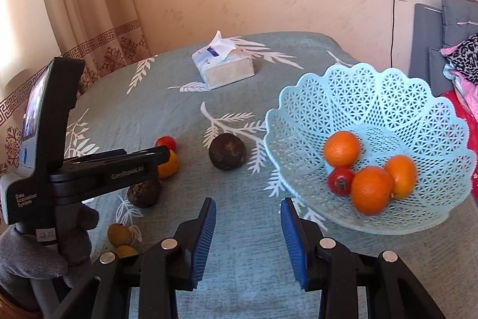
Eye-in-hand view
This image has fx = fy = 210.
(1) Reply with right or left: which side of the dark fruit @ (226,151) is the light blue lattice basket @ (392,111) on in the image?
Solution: right
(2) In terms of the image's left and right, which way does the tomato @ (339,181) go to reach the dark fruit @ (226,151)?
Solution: left
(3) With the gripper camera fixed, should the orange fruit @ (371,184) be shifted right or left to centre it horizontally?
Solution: left
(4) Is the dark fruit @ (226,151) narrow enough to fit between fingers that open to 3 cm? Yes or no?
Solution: no
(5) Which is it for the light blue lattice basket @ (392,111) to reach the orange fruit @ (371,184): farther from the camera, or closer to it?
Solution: closer
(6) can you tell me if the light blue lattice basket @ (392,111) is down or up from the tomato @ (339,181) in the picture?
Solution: up
